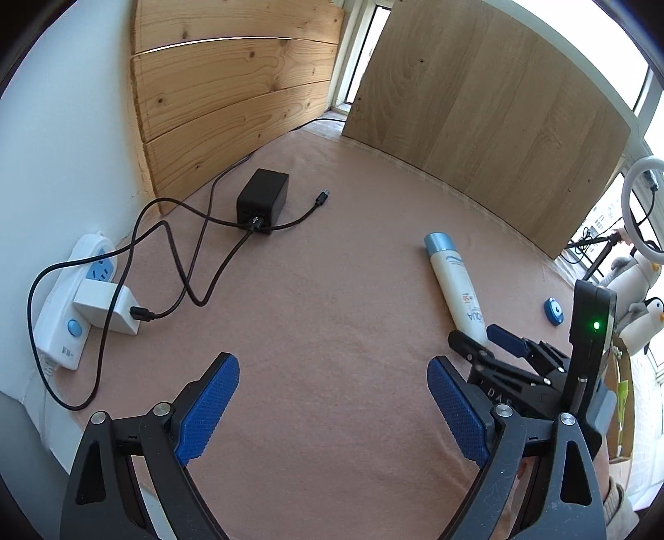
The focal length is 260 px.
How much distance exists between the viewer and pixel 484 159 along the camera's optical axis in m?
0.373

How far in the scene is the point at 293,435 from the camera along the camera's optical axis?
0.158 metres

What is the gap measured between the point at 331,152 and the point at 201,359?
0.360m

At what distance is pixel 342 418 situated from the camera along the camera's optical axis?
0.566ft

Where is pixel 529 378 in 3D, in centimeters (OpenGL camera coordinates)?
(14.5, -7.0, -13.8)

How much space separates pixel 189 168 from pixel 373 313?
0.252m

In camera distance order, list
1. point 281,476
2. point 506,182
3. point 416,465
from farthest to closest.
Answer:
1. point 506,182
2. point 416,465
3. point 281,476

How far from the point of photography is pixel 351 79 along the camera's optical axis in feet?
1.490

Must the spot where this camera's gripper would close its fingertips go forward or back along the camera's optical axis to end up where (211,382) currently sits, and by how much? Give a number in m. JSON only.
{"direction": "back", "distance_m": 0.047}

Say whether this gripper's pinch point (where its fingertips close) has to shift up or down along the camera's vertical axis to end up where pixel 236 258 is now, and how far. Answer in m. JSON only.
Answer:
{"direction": "up", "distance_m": 0.058}

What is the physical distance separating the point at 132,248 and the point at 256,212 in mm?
123

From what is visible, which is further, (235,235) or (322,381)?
(235,235)

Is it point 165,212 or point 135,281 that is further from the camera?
point 165,212

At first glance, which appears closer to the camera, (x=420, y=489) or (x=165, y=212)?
(x=420, y=489)

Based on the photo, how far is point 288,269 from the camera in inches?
9.30

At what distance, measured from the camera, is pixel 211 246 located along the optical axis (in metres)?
0.229

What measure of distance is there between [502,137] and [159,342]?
0.569 metres

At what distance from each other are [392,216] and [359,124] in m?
0.236

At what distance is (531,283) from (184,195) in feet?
1.714

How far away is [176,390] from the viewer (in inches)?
6.01

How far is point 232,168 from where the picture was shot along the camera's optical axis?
30.3 centimetres

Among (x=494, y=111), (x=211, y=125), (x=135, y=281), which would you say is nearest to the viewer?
(x=135, y=281)

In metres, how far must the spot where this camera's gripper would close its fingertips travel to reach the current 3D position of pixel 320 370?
0.069

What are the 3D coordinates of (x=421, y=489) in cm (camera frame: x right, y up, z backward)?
(7.1, -16.6, -14.8)

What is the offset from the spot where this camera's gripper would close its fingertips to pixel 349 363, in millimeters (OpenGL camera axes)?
(13, -30, -69)

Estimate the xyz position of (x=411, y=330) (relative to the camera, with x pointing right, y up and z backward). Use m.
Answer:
(0.074, -0.044, -0.231)

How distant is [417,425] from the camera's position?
180 mm
